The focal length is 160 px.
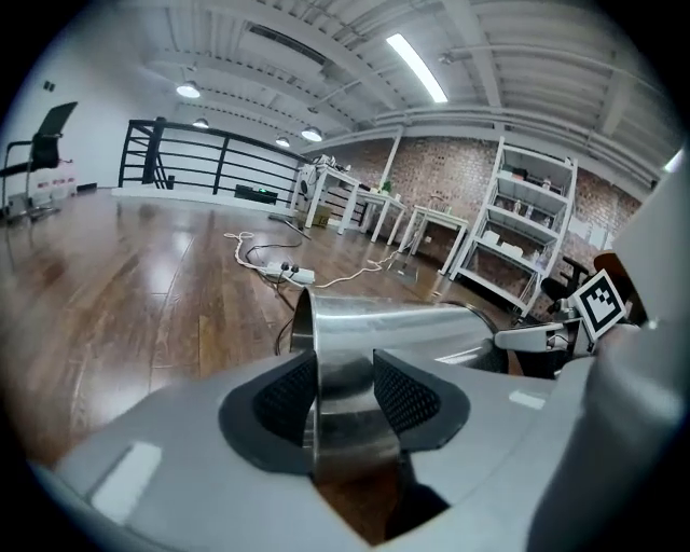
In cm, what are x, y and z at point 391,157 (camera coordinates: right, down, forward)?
(99.9, -238.1, 291.7)

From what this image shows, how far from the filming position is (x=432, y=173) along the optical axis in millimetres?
2442

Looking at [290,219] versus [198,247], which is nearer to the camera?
[198,247]

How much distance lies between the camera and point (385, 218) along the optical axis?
327.3 cm

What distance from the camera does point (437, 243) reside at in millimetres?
2482

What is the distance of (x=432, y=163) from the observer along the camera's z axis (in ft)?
7.92

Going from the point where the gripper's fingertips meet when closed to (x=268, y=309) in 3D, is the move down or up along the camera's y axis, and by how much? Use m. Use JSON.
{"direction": "down", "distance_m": 0.057}

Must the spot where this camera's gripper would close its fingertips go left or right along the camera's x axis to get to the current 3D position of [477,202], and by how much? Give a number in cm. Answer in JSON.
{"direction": "right", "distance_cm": 202.8}

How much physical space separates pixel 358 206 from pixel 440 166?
1835 mm

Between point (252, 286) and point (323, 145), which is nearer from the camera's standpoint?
point (252, 286)

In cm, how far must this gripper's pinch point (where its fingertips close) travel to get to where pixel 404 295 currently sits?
81.5

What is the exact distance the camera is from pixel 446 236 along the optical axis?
2360mm

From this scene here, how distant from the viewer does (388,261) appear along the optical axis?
1.50 meters

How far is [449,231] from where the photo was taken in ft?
7.64

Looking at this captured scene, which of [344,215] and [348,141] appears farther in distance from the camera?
[348,141]

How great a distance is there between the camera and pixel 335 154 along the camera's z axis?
175.22 inches

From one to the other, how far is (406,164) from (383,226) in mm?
1391

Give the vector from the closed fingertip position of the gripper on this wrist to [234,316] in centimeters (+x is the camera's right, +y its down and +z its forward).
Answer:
(-29.0, 6.2, 25.3)

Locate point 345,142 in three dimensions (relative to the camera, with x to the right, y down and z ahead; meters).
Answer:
(0.043, -3.882, 4.132)

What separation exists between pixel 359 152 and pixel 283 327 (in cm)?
474.7

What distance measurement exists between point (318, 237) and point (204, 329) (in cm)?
134.1

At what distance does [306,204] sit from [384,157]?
8.011ft

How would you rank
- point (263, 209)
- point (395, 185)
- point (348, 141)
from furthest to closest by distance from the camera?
1. point (348, 141)
2. point (395, 185)
3. point (263, 209)

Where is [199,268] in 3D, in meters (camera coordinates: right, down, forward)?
(-0.521, -0.009, 0.473)

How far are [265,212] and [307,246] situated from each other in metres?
1.36

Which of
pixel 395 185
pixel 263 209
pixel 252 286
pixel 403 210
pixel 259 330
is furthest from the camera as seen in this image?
pixel 395 185

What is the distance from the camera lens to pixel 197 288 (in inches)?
15.35
